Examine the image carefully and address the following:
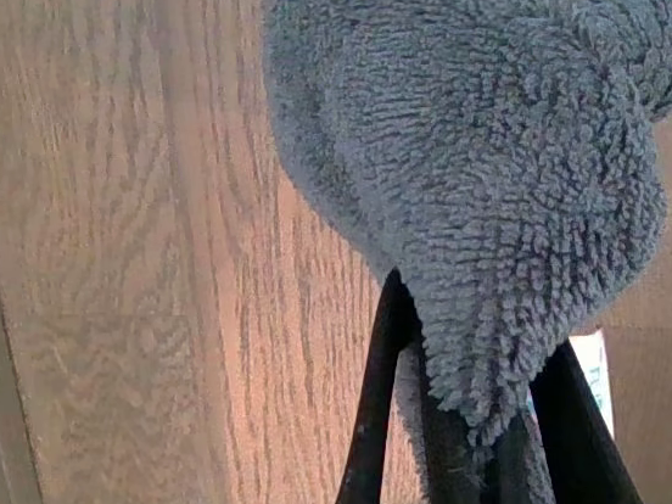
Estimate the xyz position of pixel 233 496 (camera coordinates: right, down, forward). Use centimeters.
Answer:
(-7.0, 16.8, 53.8)

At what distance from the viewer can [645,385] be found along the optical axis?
1.605 ft

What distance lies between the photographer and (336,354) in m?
0.498

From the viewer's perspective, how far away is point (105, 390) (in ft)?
1.694

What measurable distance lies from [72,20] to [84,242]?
12.6 cm

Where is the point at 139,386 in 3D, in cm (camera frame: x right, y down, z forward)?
(-12.6, 8.7, 51.4)

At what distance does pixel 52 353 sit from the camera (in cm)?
51.0

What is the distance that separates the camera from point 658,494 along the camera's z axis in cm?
51.5

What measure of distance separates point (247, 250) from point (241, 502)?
18.3cm

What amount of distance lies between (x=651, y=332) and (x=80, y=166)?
35.7cm

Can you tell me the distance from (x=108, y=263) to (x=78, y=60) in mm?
117

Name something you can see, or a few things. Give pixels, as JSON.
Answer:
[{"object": "grey cloth", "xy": [479, 136]}]

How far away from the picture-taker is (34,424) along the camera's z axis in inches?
20.76

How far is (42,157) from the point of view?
471 mm

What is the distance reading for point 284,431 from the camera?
51.9 centimetres
